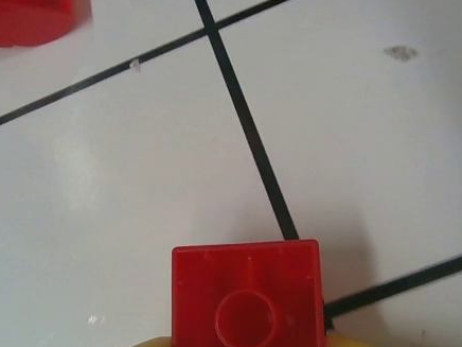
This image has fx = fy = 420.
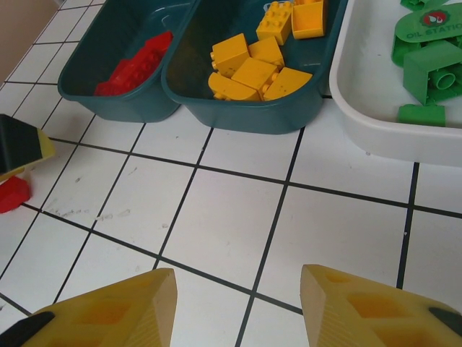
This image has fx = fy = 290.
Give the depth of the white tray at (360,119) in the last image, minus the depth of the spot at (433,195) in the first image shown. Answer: 0.086 m
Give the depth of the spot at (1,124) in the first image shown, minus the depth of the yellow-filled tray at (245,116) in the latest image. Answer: -0.097 m
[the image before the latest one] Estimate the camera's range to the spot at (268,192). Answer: roughly 0.118 m
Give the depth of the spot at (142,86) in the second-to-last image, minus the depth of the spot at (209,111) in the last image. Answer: -0.116 m
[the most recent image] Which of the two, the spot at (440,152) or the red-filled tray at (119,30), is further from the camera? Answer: the red-filled tray at (119,30)
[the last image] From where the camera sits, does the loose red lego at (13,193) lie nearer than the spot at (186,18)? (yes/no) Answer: no
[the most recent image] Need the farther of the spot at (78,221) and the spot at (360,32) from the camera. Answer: the spot at (78,221)
